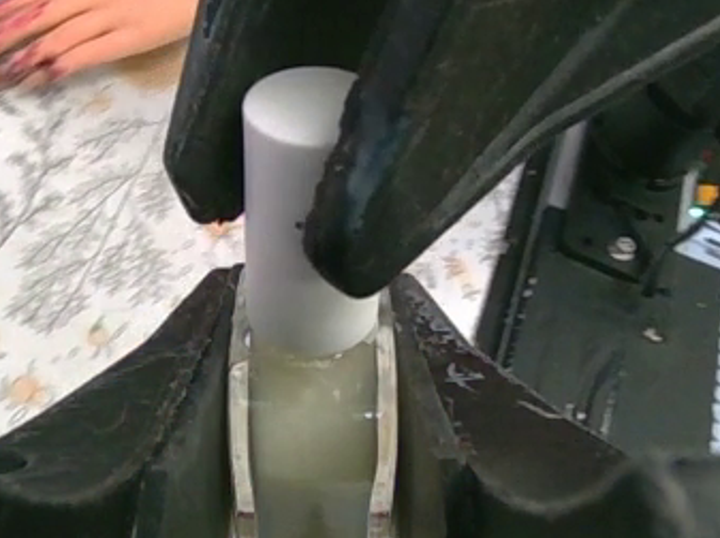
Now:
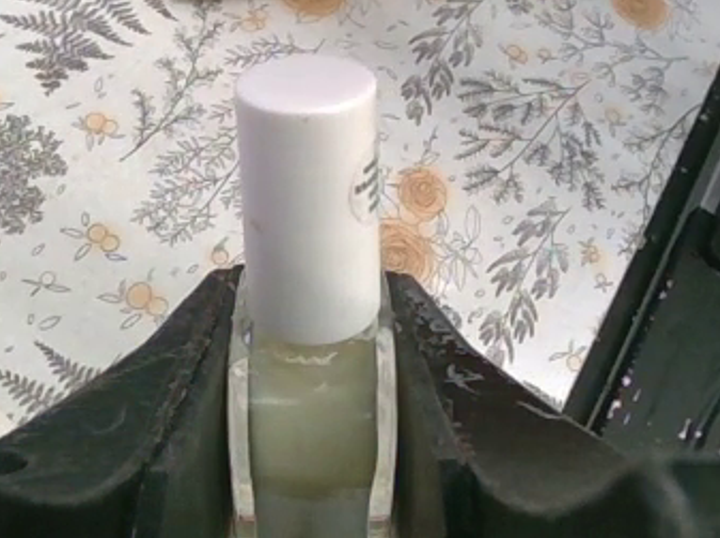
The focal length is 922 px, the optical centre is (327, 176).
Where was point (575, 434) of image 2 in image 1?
on the gripper
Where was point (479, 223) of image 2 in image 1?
hidden
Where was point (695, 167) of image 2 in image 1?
[541, 168]
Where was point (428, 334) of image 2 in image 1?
on the gripper
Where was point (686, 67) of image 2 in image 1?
hidden
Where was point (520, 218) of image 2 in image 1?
hidden
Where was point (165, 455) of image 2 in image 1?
on the gripper
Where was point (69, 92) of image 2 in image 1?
out of view
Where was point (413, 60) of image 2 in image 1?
hidden
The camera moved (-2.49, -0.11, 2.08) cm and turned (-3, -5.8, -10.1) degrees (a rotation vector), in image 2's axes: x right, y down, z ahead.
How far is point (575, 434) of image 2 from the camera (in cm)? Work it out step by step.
In image 1: it moves with the camera, so can't triangulate
Depth by eye ≈ 8.4 cm
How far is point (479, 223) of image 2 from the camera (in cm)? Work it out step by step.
In image 1: hidden, so can't triangulate
Depth by eye ≈ 48.6 cm
